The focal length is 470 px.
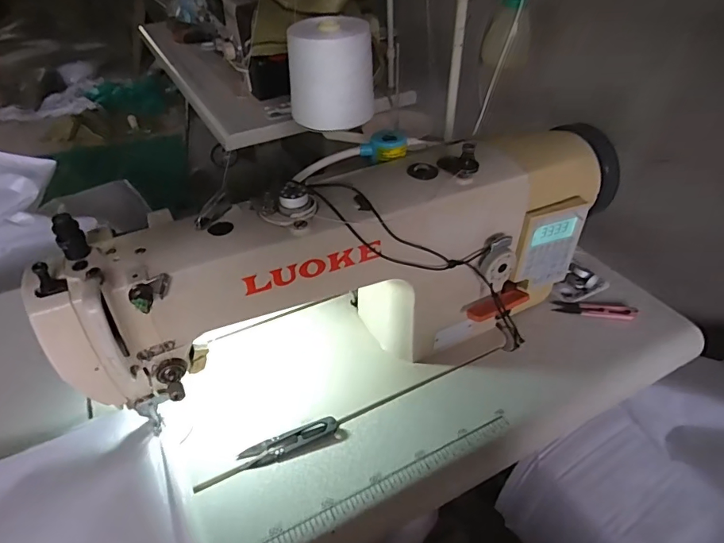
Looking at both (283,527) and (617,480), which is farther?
(617,480)

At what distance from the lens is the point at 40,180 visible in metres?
1.253

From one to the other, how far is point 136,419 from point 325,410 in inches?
8.00

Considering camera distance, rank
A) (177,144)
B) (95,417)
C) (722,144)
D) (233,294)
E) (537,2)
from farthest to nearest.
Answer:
1. (177,144)
2. (537,2)
3. (722,144)
4. (95,417)
5. (233,294)

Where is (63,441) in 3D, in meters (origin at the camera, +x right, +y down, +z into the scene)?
(-0.309, 0.176, 0.476)

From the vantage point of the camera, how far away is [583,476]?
0.653 metres

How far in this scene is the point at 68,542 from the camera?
395 mm

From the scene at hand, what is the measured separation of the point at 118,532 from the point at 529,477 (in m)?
0.547

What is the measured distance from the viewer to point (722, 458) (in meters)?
0.624

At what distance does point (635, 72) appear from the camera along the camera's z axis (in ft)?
2.968

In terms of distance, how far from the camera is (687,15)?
2.670 ft

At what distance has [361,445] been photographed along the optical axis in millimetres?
478

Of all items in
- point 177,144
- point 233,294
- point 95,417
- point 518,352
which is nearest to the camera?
point 233,294

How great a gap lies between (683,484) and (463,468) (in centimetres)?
37.1

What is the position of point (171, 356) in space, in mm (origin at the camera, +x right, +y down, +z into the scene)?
(-162, 73, 393)

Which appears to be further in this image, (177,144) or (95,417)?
(177,144)

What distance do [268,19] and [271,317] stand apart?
78.2 centimetres

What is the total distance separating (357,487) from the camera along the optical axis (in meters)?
0.446

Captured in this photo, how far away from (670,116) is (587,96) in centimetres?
16.7

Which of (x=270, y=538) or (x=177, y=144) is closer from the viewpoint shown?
(x=270, y=538)

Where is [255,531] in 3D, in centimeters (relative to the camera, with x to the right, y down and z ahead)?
(-9.5, 23.1, 41.2)

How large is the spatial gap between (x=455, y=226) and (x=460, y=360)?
18.3 cm

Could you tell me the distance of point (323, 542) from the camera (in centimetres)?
41.6
